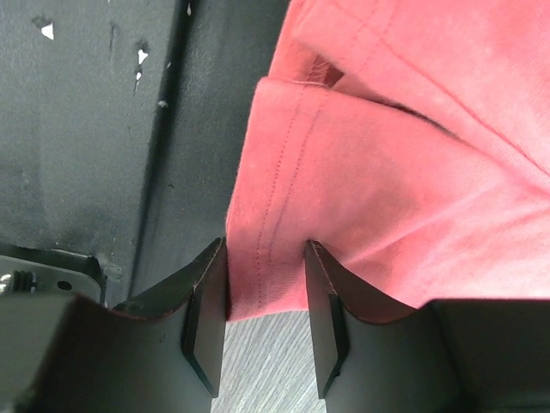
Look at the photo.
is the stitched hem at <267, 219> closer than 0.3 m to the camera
yes
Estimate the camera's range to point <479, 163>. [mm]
124 mm
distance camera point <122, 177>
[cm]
12.9 cm
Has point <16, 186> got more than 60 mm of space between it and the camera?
yes
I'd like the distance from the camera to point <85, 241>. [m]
0.145 m
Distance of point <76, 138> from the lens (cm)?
11.9 cm
